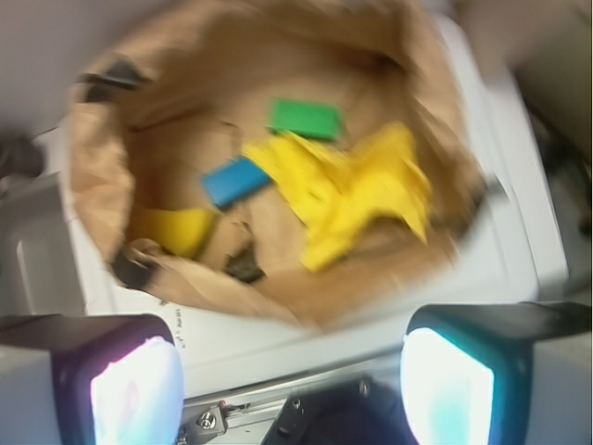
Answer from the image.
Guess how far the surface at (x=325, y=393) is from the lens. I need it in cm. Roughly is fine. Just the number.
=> 26
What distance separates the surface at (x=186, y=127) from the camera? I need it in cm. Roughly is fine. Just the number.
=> 29
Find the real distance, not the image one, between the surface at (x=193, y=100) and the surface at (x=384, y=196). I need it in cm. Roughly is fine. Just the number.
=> 19
